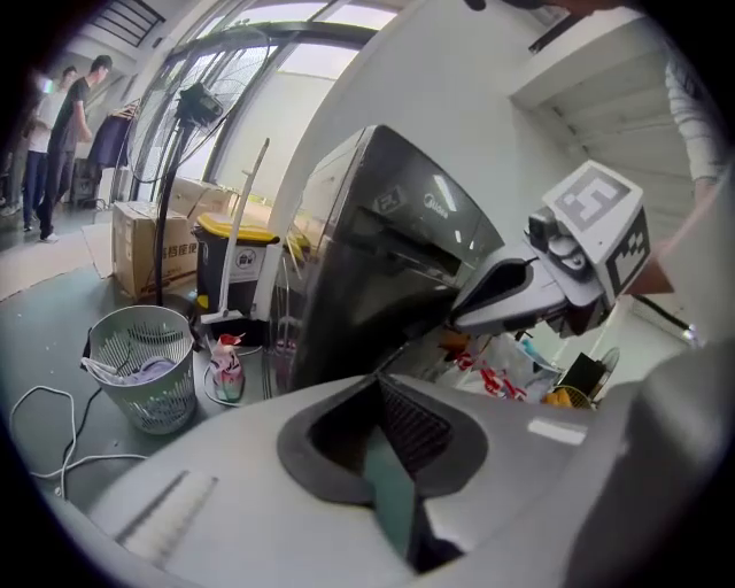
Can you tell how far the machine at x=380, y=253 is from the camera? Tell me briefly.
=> Approximately 19.0 cm.
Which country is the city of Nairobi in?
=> Kenya
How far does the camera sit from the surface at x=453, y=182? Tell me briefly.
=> About 19.0 cm.
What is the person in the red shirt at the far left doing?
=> No red shirt there; the nearer person wears black.
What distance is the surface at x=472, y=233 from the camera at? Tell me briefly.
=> I'd say 24.6 cm.
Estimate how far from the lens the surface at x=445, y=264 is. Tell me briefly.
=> Close to 24.3 cm.
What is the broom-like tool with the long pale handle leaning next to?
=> A black bin with a yellow lid
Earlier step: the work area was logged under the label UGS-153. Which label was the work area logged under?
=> UGS-153
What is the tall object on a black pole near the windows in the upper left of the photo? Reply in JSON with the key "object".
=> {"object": "fan"}
